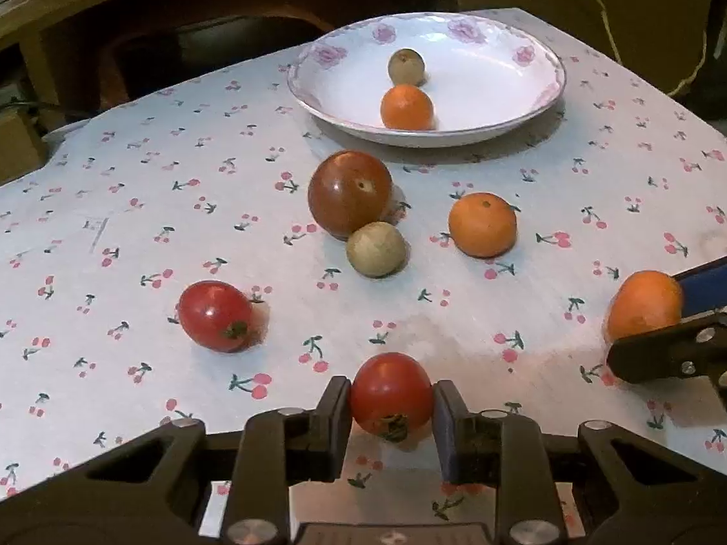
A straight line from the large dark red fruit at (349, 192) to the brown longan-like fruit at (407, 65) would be 14 cm long.
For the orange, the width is 3 cm.
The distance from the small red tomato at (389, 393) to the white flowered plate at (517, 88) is 26 cm.
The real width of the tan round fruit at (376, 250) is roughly 3 cm.
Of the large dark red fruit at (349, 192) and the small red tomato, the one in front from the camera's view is the small red tomato.
